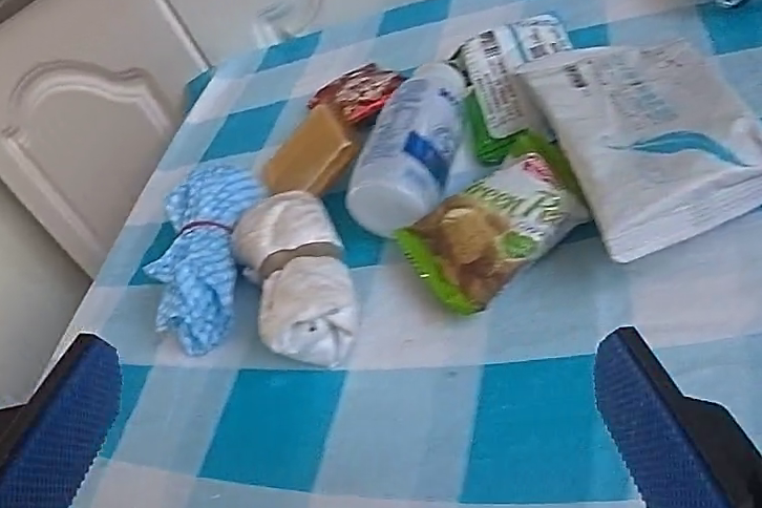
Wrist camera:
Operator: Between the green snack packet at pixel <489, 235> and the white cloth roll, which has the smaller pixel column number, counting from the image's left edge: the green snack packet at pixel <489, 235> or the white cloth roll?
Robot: The white cloth roll.
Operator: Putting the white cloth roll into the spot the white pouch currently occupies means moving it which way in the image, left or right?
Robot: Right.
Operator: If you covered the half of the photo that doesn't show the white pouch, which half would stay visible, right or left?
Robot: Right.
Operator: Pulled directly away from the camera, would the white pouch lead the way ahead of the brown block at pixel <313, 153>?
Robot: No.
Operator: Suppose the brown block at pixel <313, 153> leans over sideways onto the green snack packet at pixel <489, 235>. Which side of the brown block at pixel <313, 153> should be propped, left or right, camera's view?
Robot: Right.
